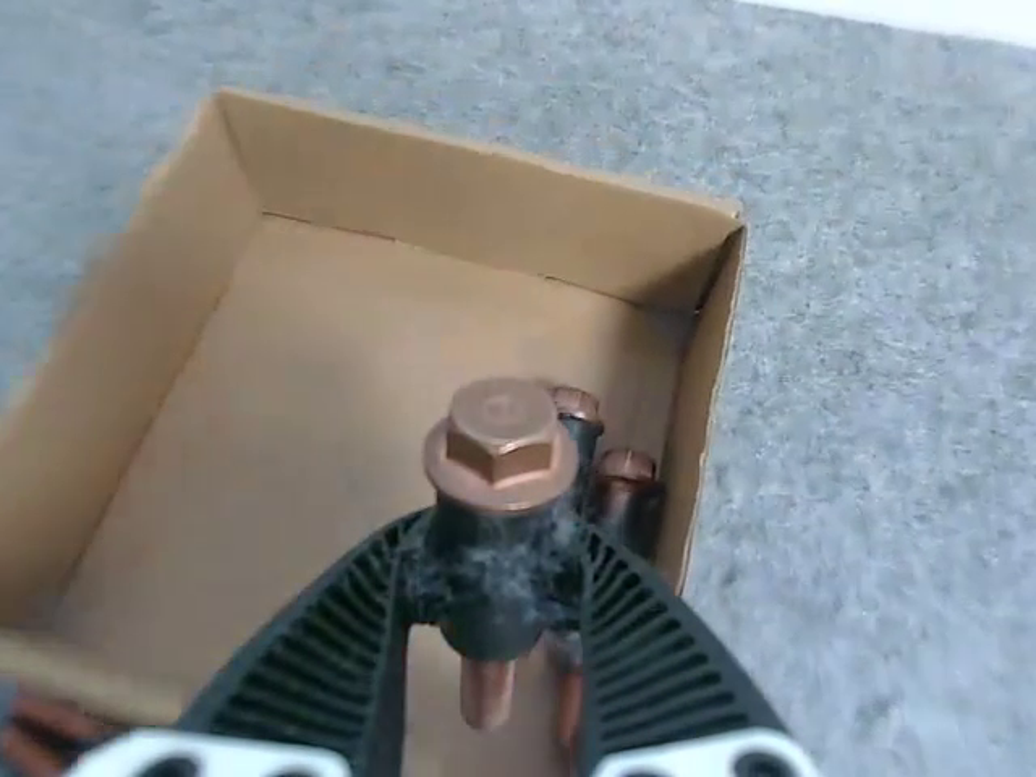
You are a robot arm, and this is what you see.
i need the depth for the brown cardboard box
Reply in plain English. Roughly 222 mm from the viewpoint.
